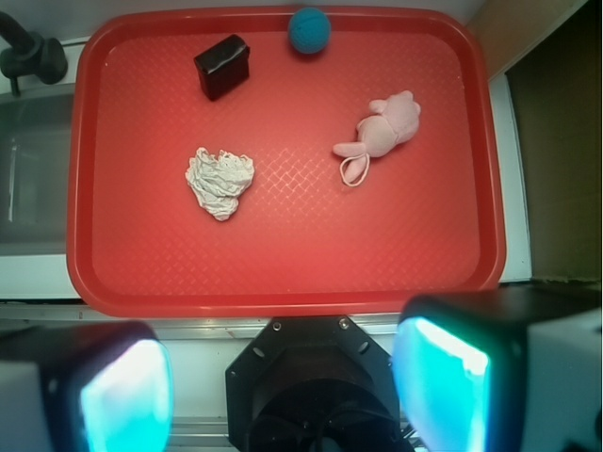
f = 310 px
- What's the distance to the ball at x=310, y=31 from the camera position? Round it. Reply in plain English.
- Approximately 0.28 m.
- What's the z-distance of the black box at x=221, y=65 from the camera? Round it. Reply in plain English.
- The black box at x=221, y=65 sits about 0.27 m away.
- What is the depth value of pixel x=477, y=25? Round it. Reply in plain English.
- 0.30 m.
